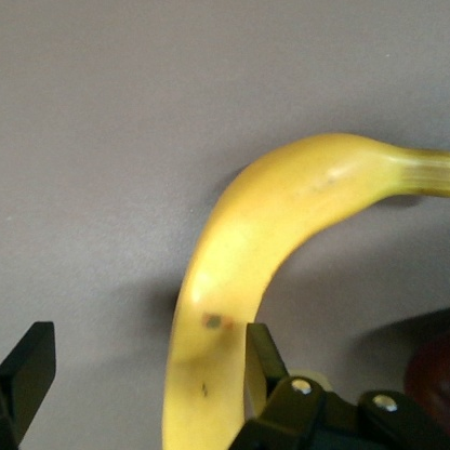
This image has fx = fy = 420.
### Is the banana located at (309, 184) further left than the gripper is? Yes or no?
no

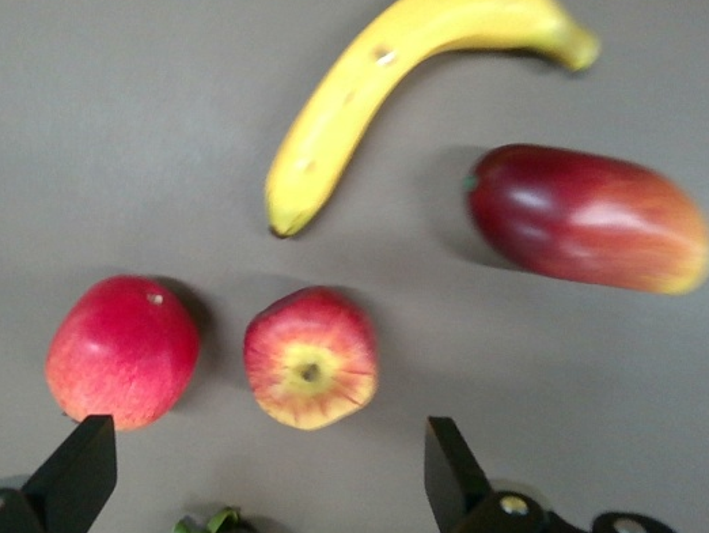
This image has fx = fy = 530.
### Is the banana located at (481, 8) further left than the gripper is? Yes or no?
no

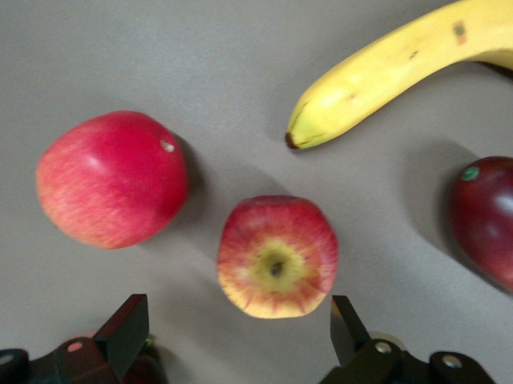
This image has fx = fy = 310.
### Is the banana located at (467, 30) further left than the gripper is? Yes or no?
no

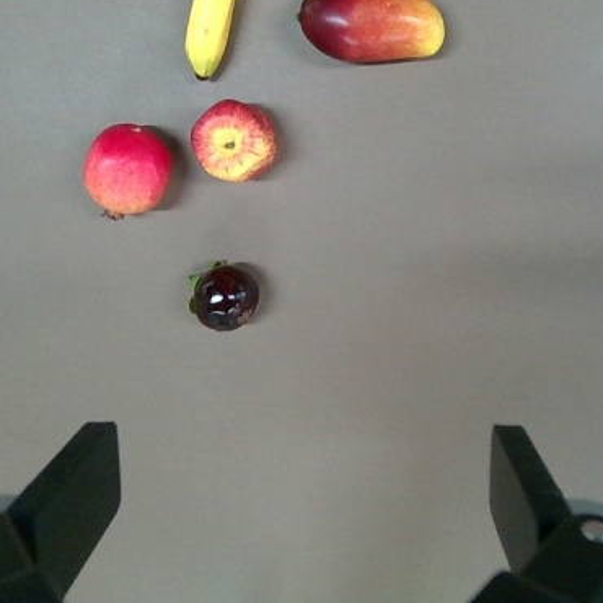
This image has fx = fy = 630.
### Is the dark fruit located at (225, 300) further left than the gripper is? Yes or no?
yes

